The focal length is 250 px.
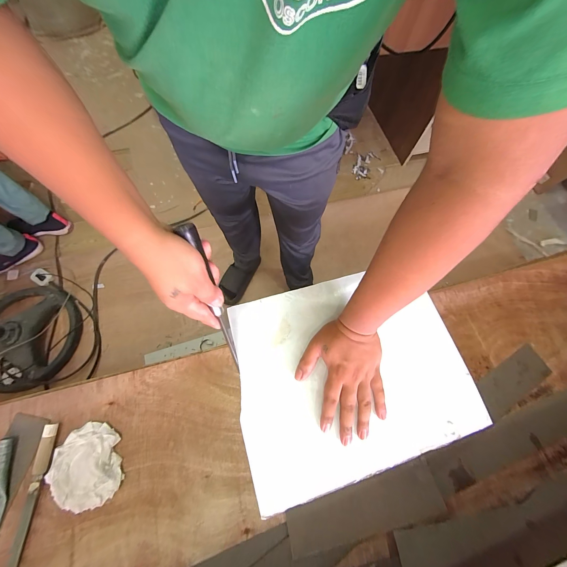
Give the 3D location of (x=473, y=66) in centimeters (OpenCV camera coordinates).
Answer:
(10.9, -12.5, 14.4)

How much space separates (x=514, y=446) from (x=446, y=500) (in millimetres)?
244

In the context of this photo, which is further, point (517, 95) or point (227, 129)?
point (227, 129)

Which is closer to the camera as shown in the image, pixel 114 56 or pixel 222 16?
pixel 222 16

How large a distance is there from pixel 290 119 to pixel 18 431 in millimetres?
928

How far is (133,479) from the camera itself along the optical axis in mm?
608

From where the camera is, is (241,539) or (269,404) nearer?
(269,404)

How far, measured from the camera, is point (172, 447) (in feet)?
2.087

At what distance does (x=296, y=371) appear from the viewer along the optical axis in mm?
387

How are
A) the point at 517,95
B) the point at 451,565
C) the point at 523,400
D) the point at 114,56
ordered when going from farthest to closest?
the point at 114,56 → the point at 523,400 → the point at 451,565 → the point at 517,95

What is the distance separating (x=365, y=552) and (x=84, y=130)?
3.049 ft

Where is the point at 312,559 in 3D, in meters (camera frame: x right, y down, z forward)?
(0.065, 0.609, 0.551)

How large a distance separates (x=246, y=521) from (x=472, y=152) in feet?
2.630

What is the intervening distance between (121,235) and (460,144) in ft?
1.011

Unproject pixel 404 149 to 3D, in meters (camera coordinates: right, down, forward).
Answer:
(0.691, -0.763, 1.425)

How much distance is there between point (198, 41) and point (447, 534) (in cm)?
97.4

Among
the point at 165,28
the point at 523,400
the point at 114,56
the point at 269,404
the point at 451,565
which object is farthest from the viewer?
the point at 114,56

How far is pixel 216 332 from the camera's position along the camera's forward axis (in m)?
1.048

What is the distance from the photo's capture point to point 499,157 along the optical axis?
6.65 inches

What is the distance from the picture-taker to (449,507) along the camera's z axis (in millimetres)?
611

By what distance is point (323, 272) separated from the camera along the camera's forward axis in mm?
1213

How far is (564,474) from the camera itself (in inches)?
25.69

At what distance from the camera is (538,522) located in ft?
2.011
